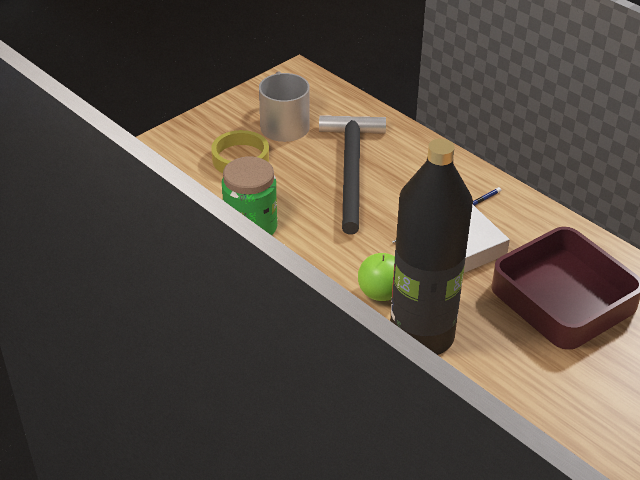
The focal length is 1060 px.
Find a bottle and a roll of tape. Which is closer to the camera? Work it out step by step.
Bottle: pixel (431, 250), depth: about 127.0 cm
Roll of tape: pixel (237, 140), depth: about 173.0 cm
Compare the depths: 127.0 < 173.0
Answer: bottle
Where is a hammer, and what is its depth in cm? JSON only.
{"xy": [351, 159], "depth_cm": 166.9}
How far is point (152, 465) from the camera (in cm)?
148.8
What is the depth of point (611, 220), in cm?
206.7
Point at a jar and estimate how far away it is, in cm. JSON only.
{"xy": [252, 191], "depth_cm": 149.2}
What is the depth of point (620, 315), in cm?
143.3
